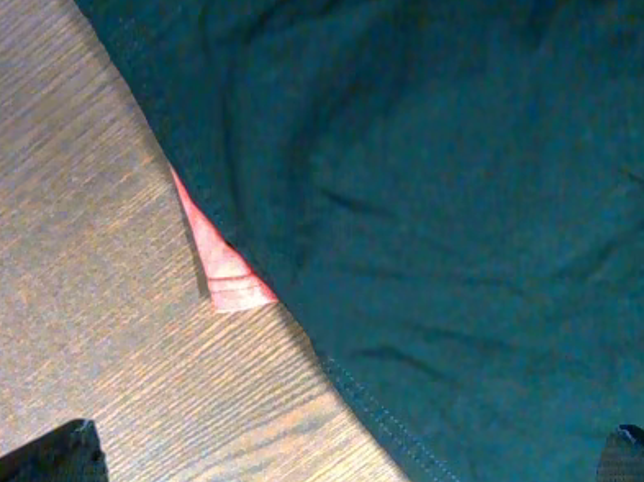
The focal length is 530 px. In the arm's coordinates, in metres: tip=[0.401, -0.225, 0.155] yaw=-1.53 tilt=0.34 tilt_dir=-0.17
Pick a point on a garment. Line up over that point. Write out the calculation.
Garment: pixel (528, 161)
Going straight down, the gripper lands at: (327, 301)
Offset right in the picture ~ 0.088 m
Offset up in the picture ~ 0.063 m
Picture right, in the arm's axes = (cos(yaw), sin(yaw)) = (cos(-1.53), sin(-1.53)) = (0.041, -0.999)
Picture up, in the arm's axes = (-sin(yaw), cos(yaw)) = (0.999, 0.041)
Move = offset right * picture right + offset up * picture up = 0.088 * (0.041, -0.999) + 0.063 * (0.999, 0.041) = (0.067, -0.085) m
Target = tip + move = (0.401, -0.225) + (0.067, -0.085) = (0.468, -0.310) m
Length of the move = sqrt(0.067**2 + (-0.085)**2) = 0.108 m
Already lined up (within 0.02 m)? 0.108 >= 0.02, so no
